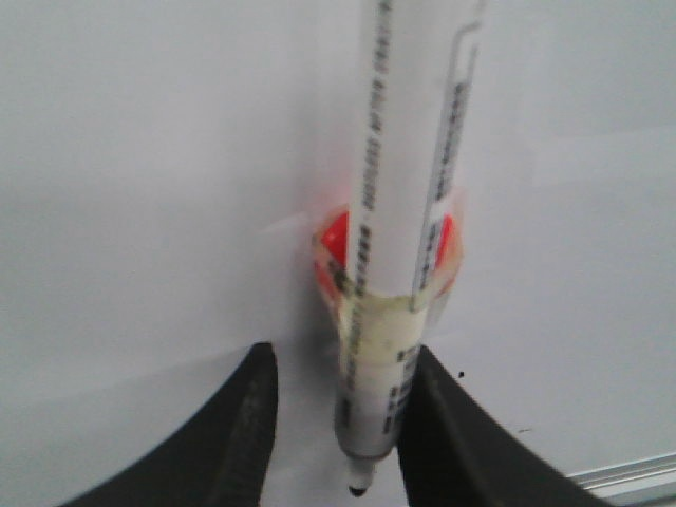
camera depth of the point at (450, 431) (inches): 3
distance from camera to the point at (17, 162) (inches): 4
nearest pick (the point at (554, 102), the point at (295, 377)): point at (554, 102)
